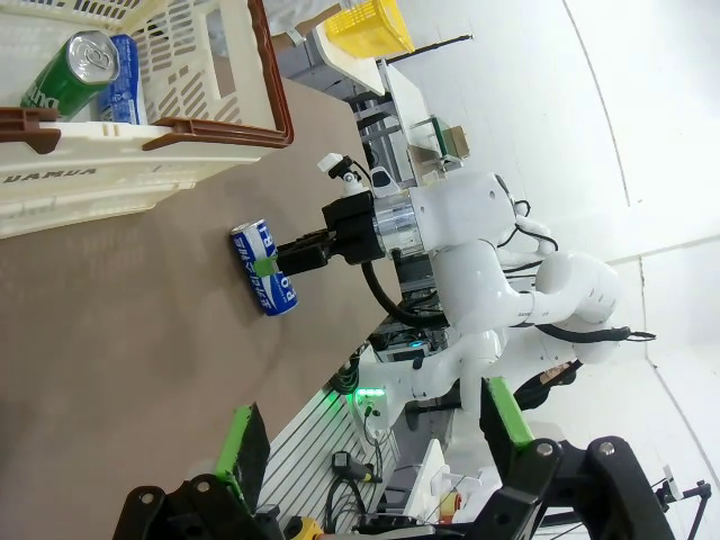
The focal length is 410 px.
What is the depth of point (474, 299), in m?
0.508
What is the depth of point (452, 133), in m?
3.191
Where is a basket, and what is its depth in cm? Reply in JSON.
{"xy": [371, 28], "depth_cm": 110.2}
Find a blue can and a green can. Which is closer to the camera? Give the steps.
Blue can: pixel (253, 242), depth ≈ 53.6 cm
Green can: pixel (83, 66), depth ≈ 21.9 cm
Comparison: 21.9 < 53.6
Answer: green can
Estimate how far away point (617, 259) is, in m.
3.664
